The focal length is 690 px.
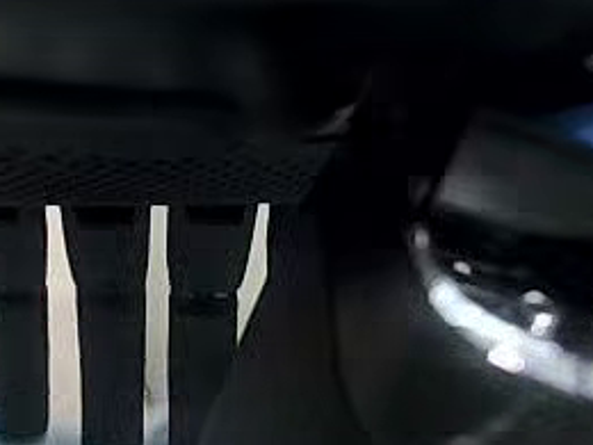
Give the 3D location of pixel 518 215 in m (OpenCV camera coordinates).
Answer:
(0.021, 0.000, 0.070)

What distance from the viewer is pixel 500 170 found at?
0.224 ft

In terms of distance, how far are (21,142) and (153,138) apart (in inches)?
0.53

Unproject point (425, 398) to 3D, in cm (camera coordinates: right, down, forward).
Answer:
(1.2, 1.6, 6.6)

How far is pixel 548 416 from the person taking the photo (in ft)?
0.209

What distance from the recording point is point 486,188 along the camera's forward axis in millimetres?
69

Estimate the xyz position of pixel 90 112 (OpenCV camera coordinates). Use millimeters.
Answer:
(-20, -10, 64)

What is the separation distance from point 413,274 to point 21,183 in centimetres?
4.5

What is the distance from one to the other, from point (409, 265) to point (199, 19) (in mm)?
29

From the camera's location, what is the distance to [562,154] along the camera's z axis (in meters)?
0.068

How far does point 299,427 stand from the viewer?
0.242 ft

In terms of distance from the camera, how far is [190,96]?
0.216 ft

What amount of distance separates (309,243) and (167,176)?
0.72 inches

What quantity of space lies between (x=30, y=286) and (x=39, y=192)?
2.25 inches

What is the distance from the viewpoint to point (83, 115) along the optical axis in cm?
6.4

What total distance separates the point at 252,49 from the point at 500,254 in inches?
1.22

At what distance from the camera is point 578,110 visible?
0.069 metres

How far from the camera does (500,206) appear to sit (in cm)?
7.0
